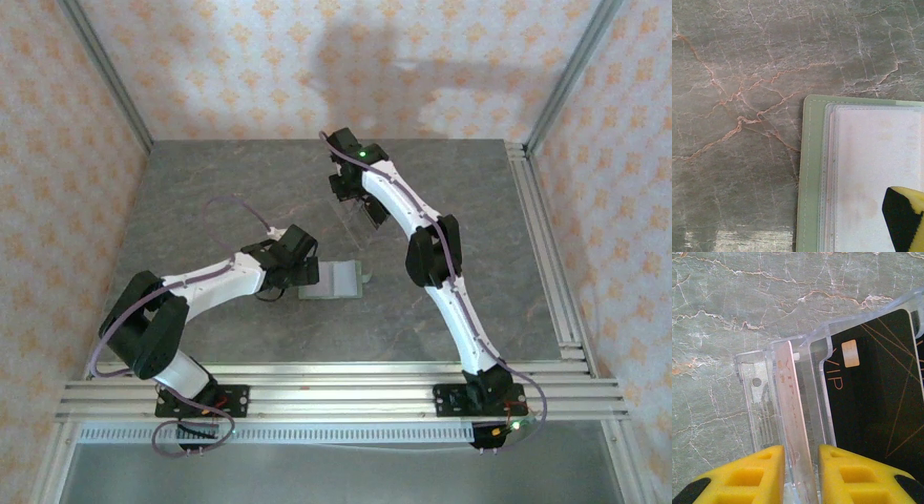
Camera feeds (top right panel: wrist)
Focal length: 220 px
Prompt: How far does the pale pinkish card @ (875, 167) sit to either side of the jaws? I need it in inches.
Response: Right 2.5 inches

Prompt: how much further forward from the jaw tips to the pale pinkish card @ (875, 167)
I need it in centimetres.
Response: 4.2 centimetres

